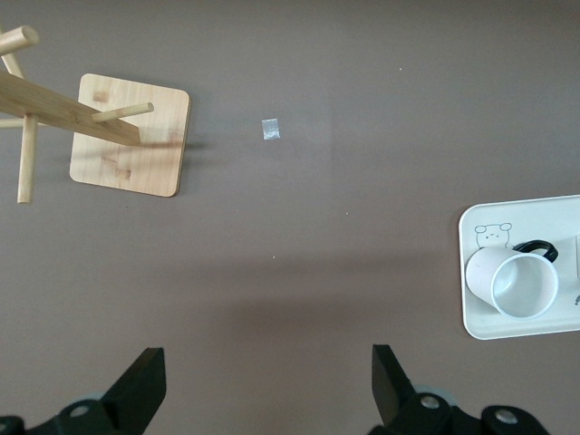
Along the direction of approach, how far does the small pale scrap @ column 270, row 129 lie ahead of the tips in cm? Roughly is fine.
38
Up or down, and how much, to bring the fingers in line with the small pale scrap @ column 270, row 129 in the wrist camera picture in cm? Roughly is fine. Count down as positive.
-17
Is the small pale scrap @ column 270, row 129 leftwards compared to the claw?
Yep
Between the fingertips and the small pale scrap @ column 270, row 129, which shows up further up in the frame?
The small pale scrap @ column 270, row 129
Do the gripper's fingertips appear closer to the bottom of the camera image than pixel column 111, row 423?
Nope
